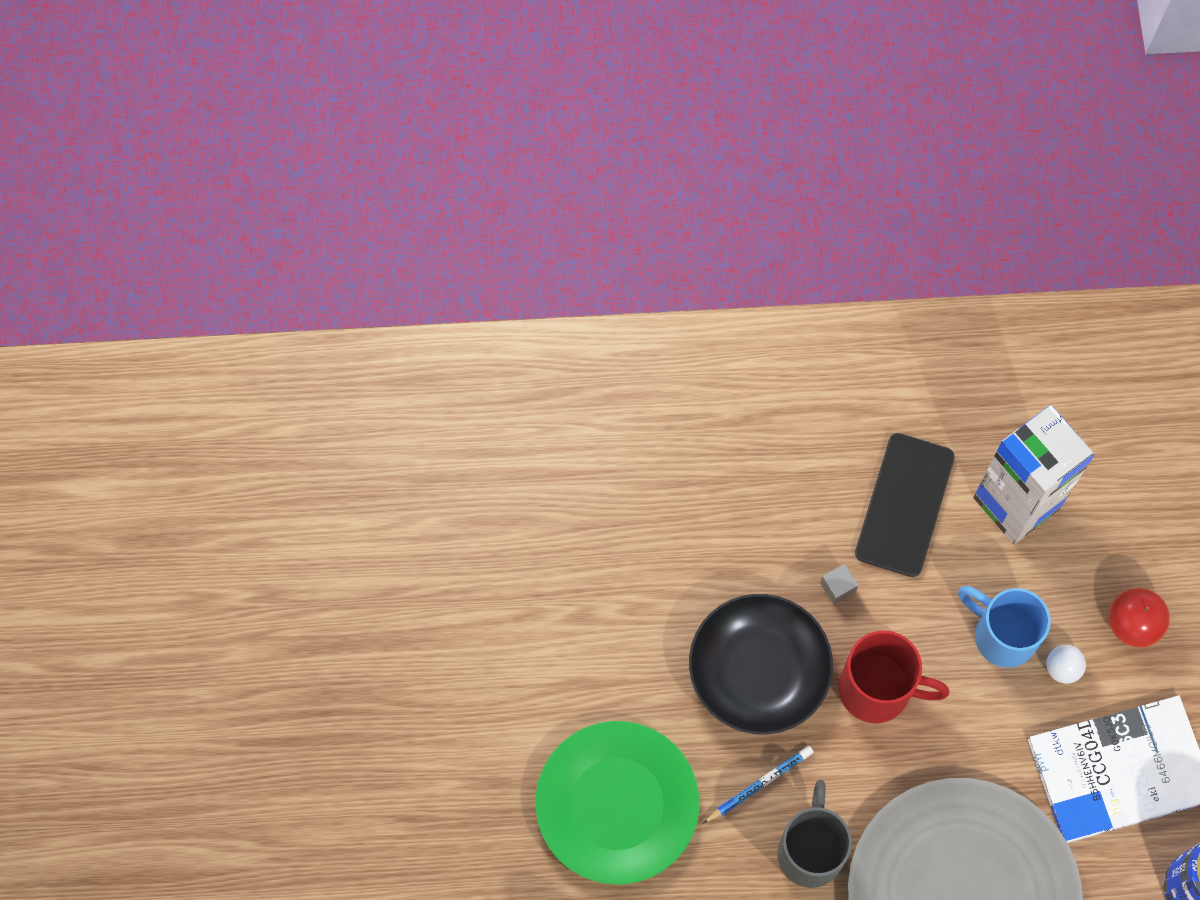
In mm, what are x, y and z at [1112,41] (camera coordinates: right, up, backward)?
(823, 656, -3529)

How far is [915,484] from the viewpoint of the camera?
2520mm

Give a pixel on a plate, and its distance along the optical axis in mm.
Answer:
(617, 802), 2405 mm

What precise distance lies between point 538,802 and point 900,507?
0.532 meters

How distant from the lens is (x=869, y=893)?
236.1cm

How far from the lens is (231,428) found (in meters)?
2.554

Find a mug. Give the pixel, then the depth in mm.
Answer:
(884, 677), 2450 mm

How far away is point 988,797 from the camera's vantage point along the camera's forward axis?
2.392m

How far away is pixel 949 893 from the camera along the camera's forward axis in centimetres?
237.1

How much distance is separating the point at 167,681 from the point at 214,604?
101 mm

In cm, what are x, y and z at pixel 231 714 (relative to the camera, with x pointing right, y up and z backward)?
(-40.9, -29.4, -244.3)

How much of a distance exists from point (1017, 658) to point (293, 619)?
0.808 meters

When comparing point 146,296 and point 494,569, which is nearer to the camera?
point 494,569

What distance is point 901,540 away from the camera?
8.195ft

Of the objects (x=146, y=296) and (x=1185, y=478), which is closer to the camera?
(x=1185, y=478)

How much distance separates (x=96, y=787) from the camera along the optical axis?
2416mm

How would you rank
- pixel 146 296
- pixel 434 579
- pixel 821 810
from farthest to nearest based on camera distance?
pixel 146 296 > pixel 434 579 > pixel 821 810

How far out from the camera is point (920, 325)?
2.594 metres

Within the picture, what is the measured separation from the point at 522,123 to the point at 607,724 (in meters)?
1.349
